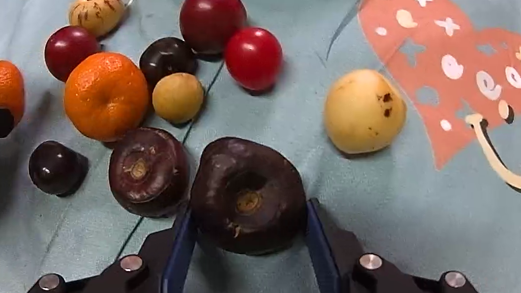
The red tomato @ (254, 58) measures 1.2 inches across.
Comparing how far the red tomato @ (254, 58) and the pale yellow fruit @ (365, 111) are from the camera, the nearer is the pale yellow fruit.
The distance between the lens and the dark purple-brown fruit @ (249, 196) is 4.4 inches.
